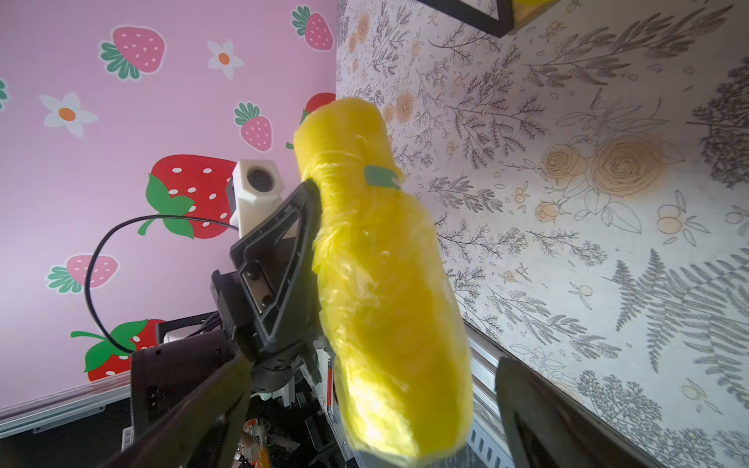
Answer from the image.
left/right distance from the fingertips to the yellow plastic roll near <391, 319>
right by 0.008 m

Where does the yellow plastic roll near <391, 319> lie vertically with respect to the gripper's line of approach, according to the wrist camera?
up by 0.015 m

how far is the yellow plastic roll near <391, 319> in front of gripper along the direction its pointing
0.012 m

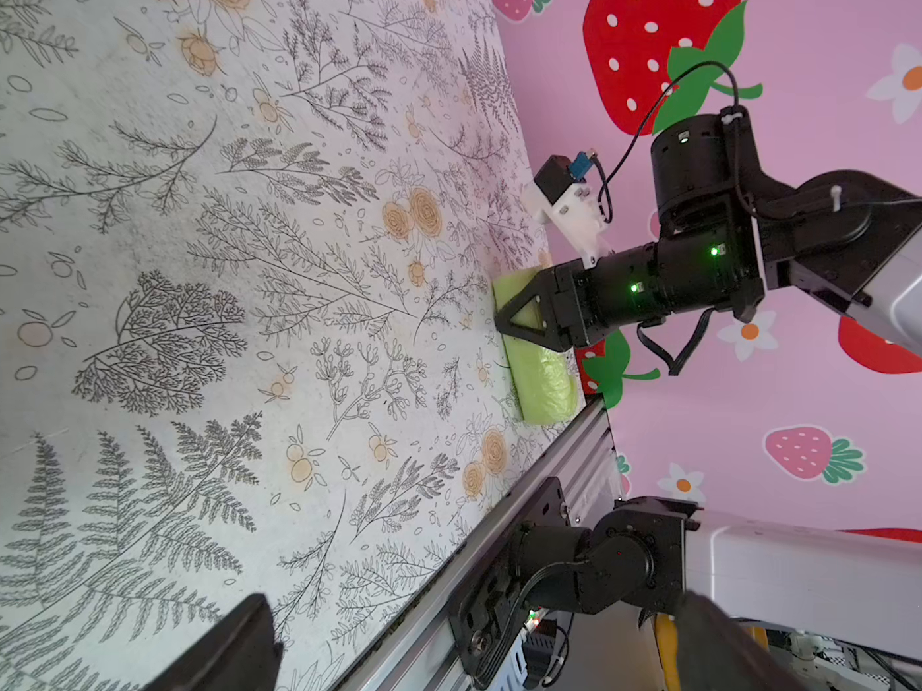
left/right distance from the fingertips to the green roll near <541, 374>
(A) left by 0.055 m
(B) right by 0.055 m
B

how far is the green roll near <541, 374> in front of gripper along the direction its pointing
(A) 0.561 m
(B) 0.313 m
B

